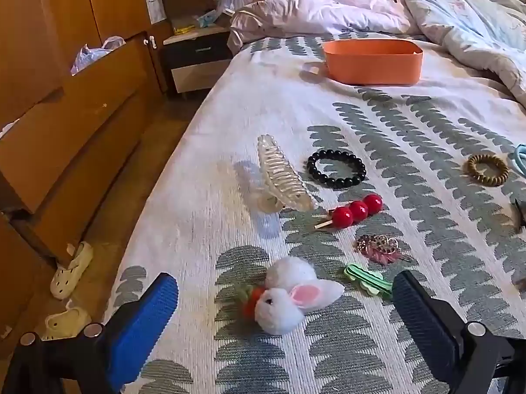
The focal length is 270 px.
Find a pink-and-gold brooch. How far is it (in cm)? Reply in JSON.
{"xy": [378, 248], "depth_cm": 20.9}
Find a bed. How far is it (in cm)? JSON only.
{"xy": [365, 350], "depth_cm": 15.3}
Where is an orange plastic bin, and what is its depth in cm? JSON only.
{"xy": [373, 61], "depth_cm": 42.1}
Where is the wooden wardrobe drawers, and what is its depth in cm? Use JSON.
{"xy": [61, 142], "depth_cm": 56.9}
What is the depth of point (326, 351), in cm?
15.6
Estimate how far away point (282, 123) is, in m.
0.367
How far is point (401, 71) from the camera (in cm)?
42.6
